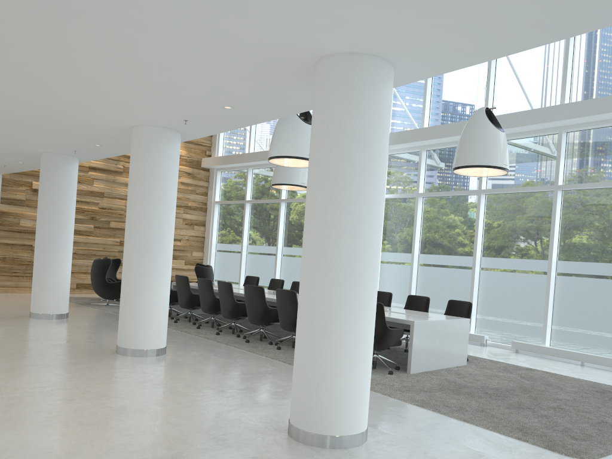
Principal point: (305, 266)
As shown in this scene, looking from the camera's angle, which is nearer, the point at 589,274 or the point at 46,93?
the point at 46,93

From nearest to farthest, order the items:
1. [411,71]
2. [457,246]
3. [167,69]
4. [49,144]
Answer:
[411,71], [167,69], [49,144], [457,246]

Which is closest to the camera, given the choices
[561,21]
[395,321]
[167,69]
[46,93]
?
[561,21]

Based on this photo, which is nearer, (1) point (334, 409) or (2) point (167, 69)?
(1) point (334, 409)

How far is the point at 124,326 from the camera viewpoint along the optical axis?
7.13 m

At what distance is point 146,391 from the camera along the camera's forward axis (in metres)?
5.43

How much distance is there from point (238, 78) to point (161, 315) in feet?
11.9

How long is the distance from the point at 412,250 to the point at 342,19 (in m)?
9.08

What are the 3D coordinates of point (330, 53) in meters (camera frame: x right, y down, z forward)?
(0.20, -1.68, 4.18)

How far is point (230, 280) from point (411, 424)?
12795 millimetres

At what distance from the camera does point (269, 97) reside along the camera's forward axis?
215 inches

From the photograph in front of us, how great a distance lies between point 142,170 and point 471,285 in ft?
23.5

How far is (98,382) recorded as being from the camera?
562cm

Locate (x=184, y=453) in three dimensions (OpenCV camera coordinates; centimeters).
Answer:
(-88, 136, 384)

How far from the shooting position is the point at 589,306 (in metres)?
9.46

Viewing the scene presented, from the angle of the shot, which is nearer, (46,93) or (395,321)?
(46,93)

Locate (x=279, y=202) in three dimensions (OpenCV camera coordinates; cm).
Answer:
(-79, -191, 1581)

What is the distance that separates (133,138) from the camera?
7.17 meters

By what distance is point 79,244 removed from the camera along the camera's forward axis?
15193 millimetres

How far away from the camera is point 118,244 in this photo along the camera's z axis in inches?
627

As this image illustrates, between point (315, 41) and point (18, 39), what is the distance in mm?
2480

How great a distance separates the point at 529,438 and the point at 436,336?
2936 millimetres

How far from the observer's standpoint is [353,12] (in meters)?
3.47
